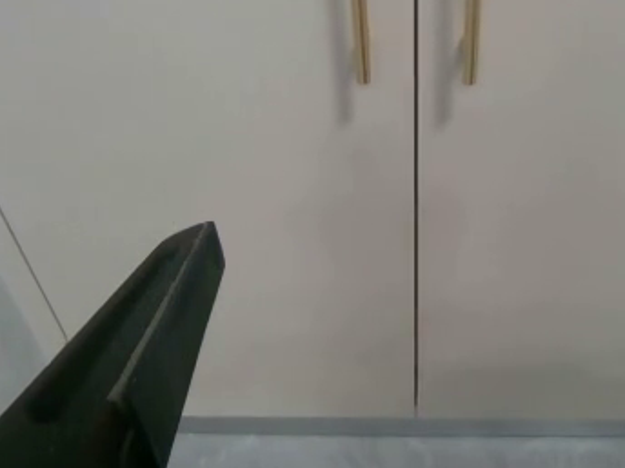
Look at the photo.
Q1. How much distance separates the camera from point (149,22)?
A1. 19.2 inches.

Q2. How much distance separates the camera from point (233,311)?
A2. 25.9 inches.

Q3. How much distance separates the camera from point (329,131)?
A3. 20.4 inches.

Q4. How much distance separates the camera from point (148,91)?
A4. 20.6 inches.

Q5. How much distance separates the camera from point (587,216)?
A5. 20.7 inches.

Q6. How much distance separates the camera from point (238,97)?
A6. 20.2 inches.

